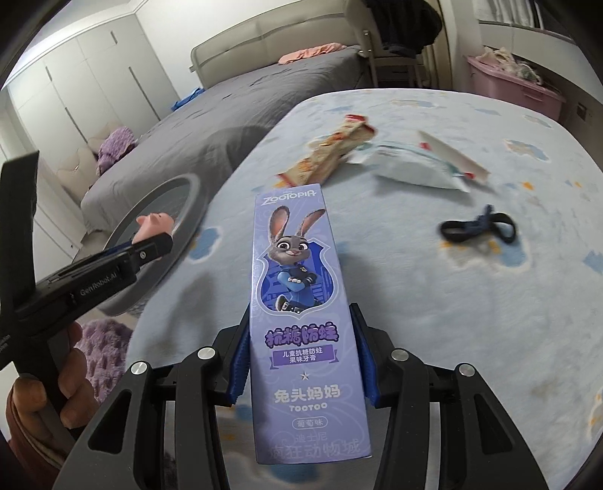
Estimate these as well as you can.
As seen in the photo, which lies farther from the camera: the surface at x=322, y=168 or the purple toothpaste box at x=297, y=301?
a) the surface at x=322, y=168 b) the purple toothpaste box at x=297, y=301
a
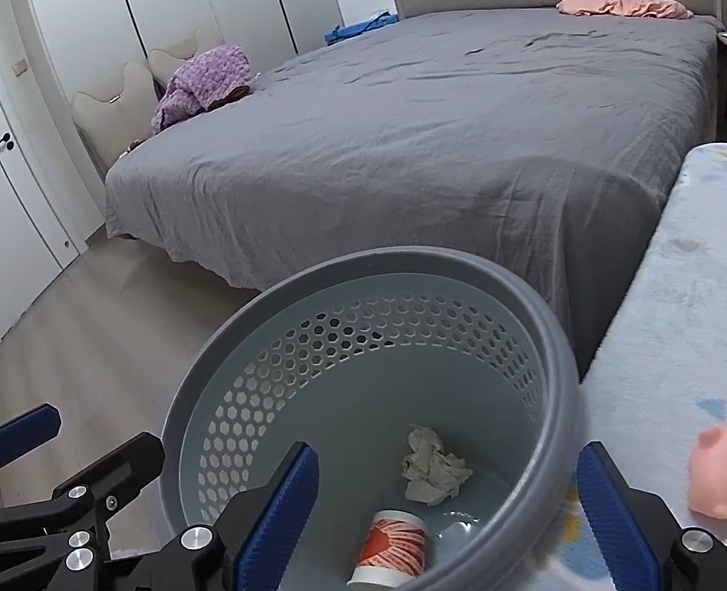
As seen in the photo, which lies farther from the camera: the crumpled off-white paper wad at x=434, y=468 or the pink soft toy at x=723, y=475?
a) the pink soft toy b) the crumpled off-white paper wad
b
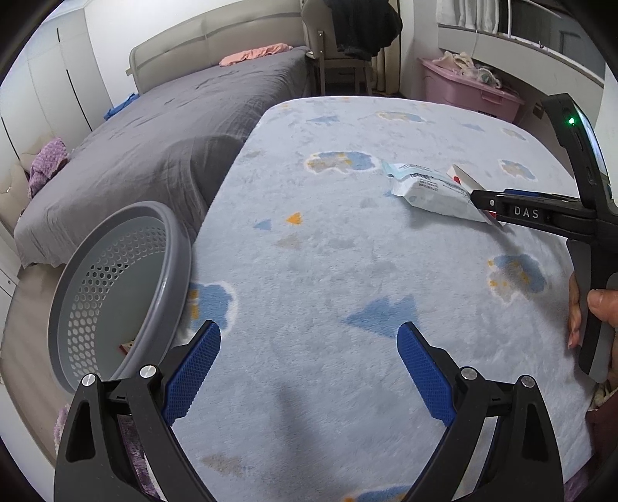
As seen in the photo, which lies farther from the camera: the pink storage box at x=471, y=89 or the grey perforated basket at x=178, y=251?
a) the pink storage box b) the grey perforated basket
a
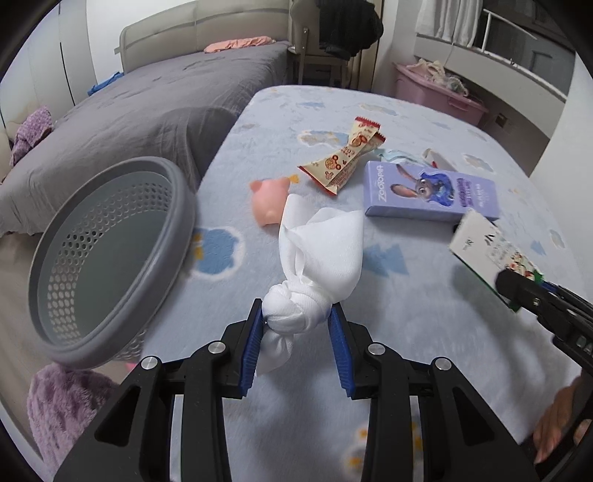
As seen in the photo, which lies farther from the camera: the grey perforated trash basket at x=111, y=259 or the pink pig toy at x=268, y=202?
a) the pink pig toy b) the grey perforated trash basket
b
